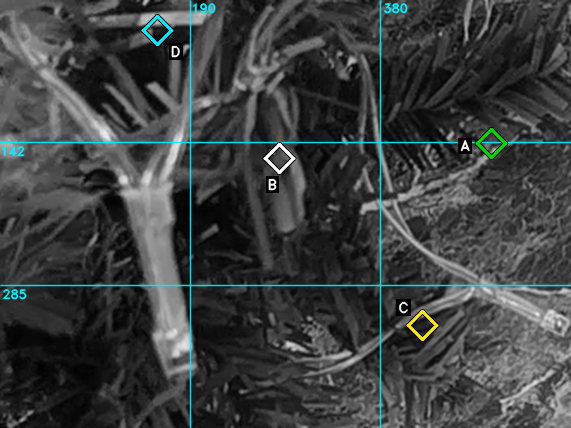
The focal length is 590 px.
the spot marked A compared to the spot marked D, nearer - the spot marked D
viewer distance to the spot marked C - 145 mm
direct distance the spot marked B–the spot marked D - 28 mm
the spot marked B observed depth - 86 mm
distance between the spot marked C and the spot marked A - 170 mm
